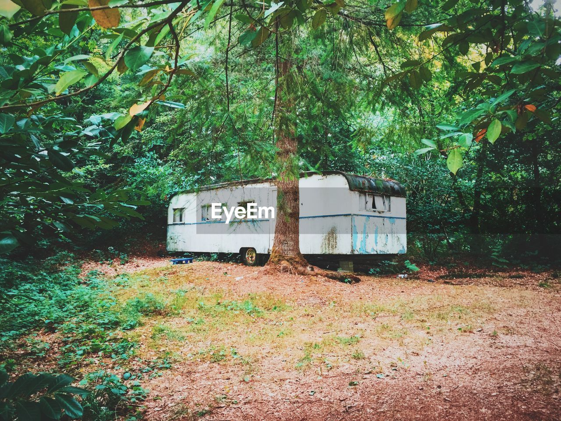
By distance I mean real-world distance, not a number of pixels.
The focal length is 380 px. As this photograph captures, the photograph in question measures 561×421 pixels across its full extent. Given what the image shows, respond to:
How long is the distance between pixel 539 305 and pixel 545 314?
28.2 inches

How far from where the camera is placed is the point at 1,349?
385cm

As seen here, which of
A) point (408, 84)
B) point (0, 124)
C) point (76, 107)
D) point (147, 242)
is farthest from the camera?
point (147, 242)

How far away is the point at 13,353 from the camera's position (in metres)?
3.83

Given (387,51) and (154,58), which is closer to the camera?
(387,51)

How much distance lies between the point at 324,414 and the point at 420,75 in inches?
89.8

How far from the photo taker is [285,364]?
141 inches

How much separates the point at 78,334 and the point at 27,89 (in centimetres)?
407

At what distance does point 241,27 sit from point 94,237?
11648 millimetres

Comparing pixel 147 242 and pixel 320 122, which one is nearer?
pixel 320 122

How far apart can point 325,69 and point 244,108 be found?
4.14ft

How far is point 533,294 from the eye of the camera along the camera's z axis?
6.77 meters

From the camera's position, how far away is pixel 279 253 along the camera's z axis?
8.37 m

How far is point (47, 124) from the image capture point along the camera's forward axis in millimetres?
1630

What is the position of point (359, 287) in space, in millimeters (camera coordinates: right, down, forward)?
(1582, 1547, 7555)

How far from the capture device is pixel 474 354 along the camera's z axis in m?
3.65

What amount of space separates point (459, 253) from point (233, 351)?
9.57m

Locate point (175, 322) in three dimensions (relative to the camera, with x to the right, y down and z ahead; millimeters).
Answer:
(-1445, 1536, 5172)

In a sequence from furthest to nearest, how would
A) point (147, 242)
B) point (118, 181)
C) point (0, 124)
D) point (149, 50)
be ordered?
1. point (147, 242)
2. point (118, 181)
3. point (0, 124)
4. point (149, 50)

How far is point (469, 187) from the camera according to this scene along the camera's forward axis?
11.5 metres

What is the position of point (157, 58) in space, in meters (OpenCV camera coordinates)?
(-1.71, -2.11, 5.21)

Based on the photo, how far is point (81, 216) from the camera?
1.44 m

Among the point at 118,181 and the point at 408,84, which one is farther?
the point at 118,181
